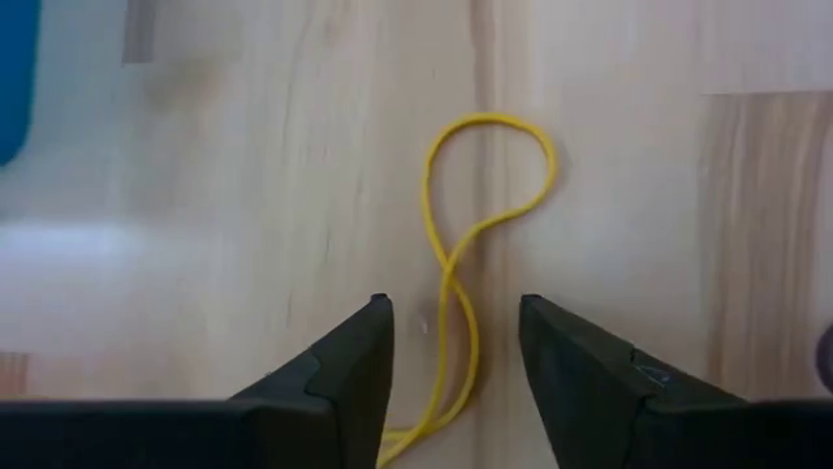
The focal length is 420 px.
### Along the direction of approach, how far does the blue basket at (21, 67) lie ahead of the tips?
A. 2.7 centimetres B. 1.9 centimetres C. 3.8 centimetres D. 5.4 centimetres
D. 5.4 centimetres

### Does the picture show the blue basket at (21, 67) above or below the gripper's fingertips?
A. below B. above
B. above

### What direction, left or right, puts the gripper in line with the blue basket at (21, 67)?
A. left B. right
A. left

